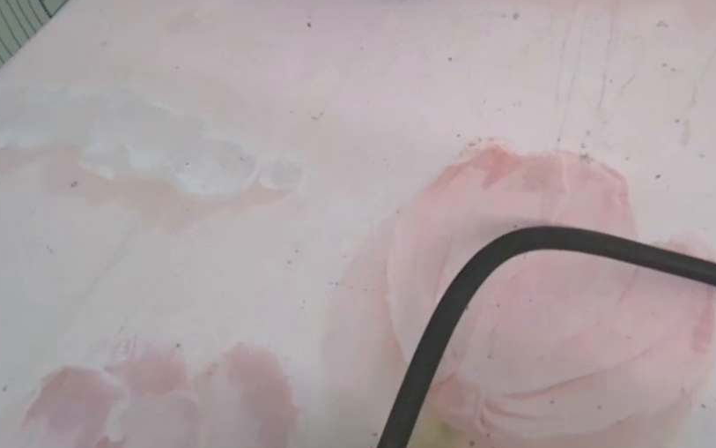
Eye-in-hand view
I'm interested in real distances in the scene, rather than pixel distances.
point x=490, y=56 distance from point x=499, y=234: 4 inches
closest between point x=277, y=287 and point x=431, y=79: point x=277, y=287
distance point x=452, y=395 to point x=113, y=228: 5 inches
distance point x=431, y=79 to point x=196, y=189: 4 inches
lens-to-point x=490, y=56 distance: 10 inches
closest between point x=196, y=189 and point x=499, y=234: point x=499, y=234
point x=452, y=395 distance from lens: 7 inches
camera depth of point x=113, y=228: 9 inches
